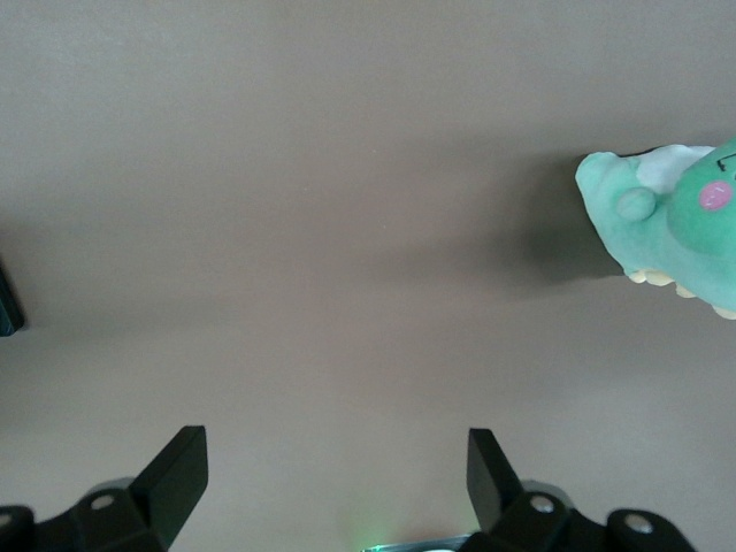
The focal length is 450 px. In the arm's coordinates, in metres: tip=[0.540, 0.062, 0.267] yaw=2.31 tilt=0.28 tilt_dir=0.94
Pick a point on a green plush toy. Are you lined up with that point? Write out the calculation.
Green plush toy: pixel (660, 206)
Going straight down, the gripper lands at: (338, 231)
Offset right in the picture ≈ 0.234 m
Offset up in the picture ≈ 0.041 m
Picture right, in the arm's axes = (cos(yaw), sin(yaw)) = (cos(2.31), sin(2.31)) = (-0.674, 0.739)
Picture up, in the arm's axes = (-sin(yaw), cos(yaw)) = (-0.739, -0.674)
Move = offset right × picture right + offset up × picture up = 0.234 × (-0.674, 0.739) + 0.041 × (-0.739, -0.674) = (-0.188, 0.145) m
Goal = tip + move = (0.540, 0.062) + (-0.188, 0.145) = (0.352, 0.207) m
Length of the move = √((-0.188)² + 0.145²) = 0.237 m
Lined up (within 0.02 m)? 0.237 ≥ 0.02, so no
